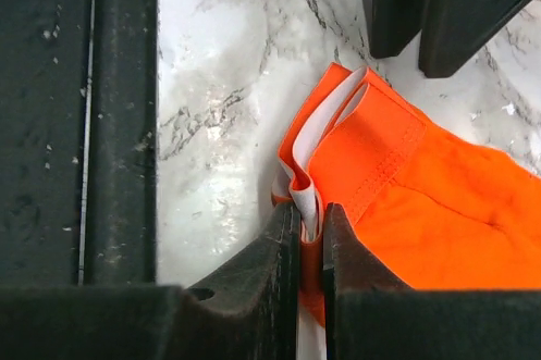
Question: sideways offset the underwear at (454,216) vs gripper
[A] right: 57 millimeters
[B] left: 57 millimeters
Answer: [A]

